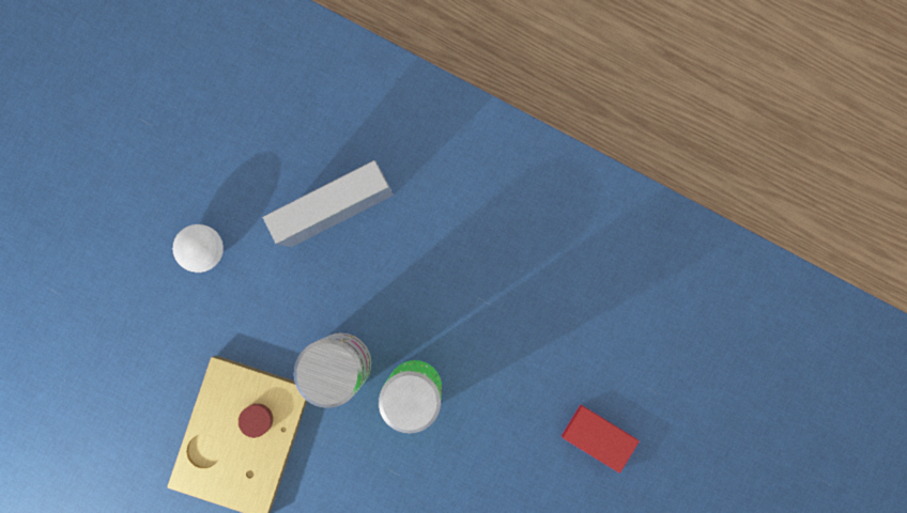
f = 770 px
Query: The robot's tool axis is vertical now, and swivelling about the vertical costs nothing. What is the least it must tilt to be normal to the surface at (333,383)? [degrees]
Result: 0
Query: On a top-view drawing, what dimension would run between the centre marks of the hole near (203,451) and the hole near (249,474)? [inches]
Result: 2.4
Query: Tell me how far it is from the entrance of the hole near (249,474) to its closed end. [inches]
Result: 0.2
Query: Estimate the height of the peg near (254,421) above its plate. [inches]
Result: 0.6
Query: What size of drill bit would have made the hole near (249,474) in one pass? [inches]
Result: 0.4
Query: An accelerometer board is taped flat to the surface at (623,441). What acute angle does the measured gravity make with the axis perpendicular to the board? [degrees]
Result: 0
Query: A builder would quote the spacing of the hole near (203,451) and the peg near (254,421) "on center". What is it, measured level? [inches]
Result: 2.9
